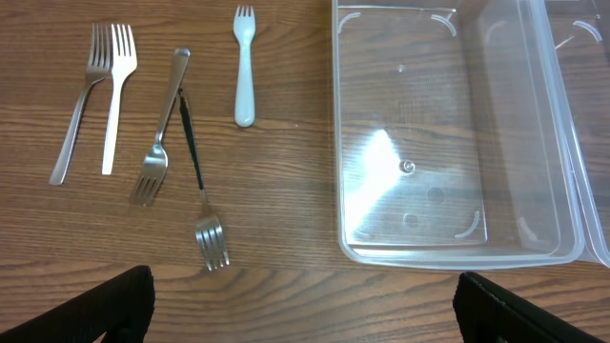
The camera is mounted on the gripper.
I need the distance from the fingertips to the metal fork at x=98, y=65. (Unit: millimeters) 381 millimetres
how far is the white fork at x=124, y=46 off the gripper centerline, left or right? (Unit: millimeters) 211 millimetres to the left
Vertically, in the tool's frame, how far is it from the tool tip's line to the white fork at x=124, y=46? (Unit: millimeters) 47 millimetres up
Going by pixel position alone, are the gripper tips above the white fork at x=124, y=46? no
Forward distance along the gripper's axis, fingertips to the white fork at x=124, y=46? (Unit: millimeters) 314 millimetres
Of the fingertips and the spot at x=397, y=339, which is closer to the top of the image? the fingertips
